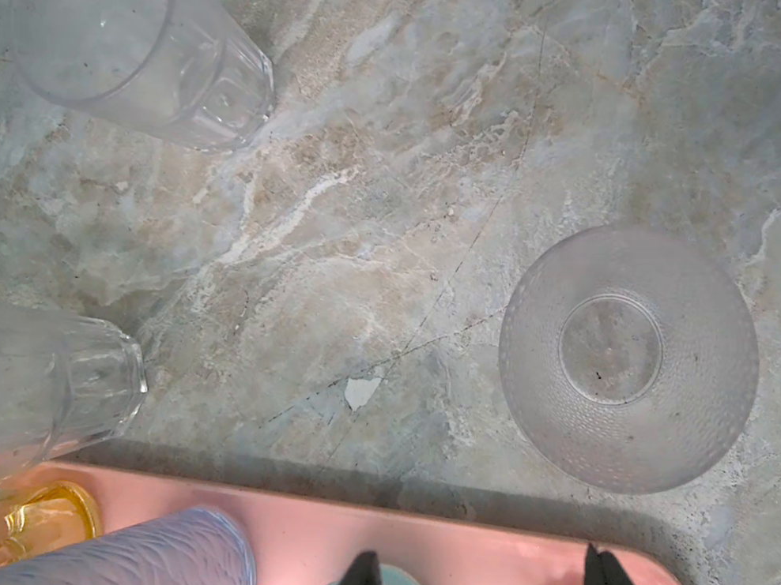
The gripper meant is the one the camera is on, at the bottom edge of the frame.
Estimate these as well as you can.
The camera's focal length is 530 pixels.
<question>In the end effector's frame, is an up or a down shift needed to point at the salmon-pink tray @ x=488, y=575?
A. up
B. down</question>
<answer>B.</answer>
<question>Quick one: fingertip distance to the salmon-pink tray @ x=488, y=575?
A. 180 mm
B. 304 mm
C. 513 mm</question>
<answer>A.</answer>
